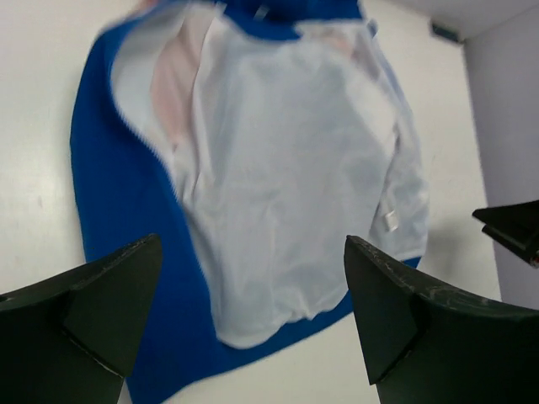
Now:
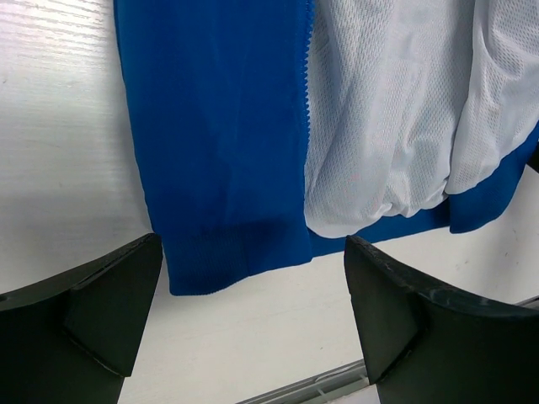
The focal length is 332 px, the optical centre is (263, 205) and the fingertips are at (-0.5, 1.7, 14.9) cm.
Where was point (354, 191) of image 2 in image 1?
[248, 310]
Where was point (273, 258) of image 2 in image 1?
[200, 369]
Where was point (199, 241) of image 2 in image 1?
[143, 367]
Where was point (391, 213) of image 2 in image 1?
[293, 319]
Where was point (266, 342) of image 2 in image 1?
out of view
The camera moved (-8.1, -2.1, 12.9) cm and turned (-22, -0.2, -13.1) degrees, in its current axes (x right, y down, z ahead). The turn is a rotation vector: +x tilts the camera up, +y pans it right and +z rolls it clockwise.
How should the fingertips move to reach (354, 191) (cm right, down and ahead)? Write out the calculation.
In image 1: (248, 310)
Lens distortion: small
With the camera's turn undone = (248, 310) rotated by (22, 0.2, 13.1) degrees = (242, 175)
Shift in x = 242 - 354 = -112 px
Pixels from centre = 242 - 263 = -21 px
Depth = (focal length · move right - pixels from centre · move ahead) / shift = (332 · (-8.1) - (-21) · 12.9) / (-112) = (-2689.2 - (-270.9)) / (-112) = -2418.3 / (-112) = 21.6 cm
Right of the camera = (x - centre x) · depth / focal length = (354 - 263) · 21.6 / 332 = 5.9 cm
Down from the camera = (y - centre y) · depth / focal length = (191 - 205) · 21.6 / 332 = -0.9 cm
From the fingertips = (right, down, depth) - fingertips = (5.9, -0.9, 21.6) - (-0.5, 1.7, 14.9) = (6.4, -2.6, 6.7) cm
Is that point where the fingertips would close? no
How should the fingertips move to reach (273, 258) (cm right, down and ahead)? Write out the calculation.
In image 1: (200, 369)
Lens distortion: small
With the camera's turn undone = (200, 369) rotated by (22, 0.2, 13.1) degrees = (189, 215)
Shift in x = 189 - 273 = -84 px
Pixels from centre = 189 - 263 = -74 px
Depth = (focal length · move right - pixels from centre · move ahead) / shift = (332 · (-8.1) - (-74) · 12.9) / (-84) = (-2689.2 - (-954.6)) / (-84) = -1734.6 / (-84) = 20.6 cm
Right of the camera = (x - centre x) · depth / focal length = (273 - 263) · 20.6 / 332 = 0.6 cm
Down from the camera = (y - centre y) · depth / focal length = (258 - 205) · 20.6 / 332 = 3.3 cm
From the fingertips = (right, down, depth) - fingertips = (0.6, 3.3, 20.6) - (-0.5, 1.7, 14.9) = (1.1, 1.6, 5.7) cm
Is that point where the fingertips would close? no
